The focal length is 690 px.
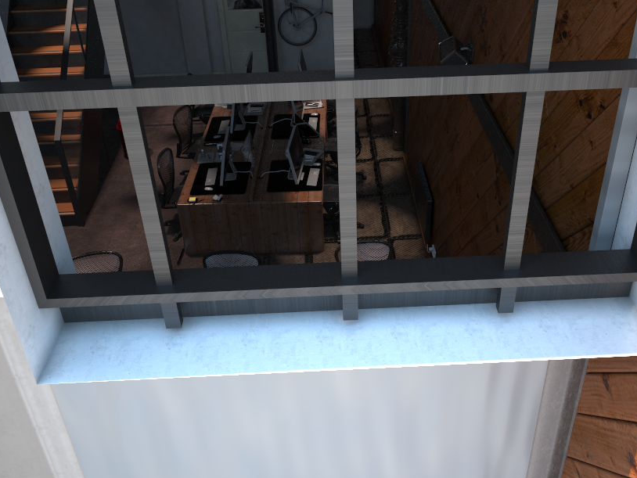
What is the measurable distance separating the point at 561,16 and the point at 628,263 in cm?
155

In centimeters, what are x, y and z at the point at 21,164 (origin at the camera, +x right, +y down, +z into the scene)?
(-103, -26, 244)

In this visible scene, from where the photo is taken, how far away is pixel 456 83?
219 centimetres

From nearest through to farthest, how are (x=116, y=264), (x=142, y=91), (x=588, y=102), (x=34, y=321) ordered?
(x=142, y=91) → (x=34, y=321) → (x=588, y=102) → (x=116, y=264)

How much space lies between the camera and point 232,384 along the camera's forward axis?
11.3 feet

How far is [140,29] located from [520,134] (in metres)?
12.4

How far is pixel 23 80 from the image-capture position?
9.96 m

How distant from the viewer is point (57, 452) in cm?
369

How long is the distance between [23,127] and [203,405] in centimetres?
163

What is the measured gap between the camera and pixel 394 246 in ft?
28.7

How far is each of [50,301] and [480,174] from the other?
3.84m

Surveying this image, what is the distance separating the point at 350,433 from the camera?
3.64 meters

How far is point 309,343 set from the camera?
2703 mm

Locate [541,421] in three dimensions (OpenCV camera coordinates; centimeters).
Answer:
(118, 96, 362)

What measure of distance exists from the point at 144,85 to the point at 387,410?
2116mm

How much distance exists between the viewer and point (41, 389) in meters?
3.43

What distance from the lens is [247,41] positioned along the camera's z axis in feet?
44.4

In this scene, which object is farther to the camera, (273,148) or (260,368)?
(273,148)

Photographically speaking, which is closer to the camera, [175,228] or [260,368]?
[260,368]

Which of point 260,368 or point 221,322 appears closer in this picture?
point 260,368

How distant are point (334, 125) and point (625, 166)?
9.26m

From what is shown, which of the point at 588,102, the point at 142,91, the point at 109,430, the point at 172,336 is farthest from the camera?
the point at 109,430

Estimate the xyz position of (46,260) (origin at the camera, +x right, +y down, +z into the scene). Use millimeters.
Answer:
(-1012, 82, 2629)
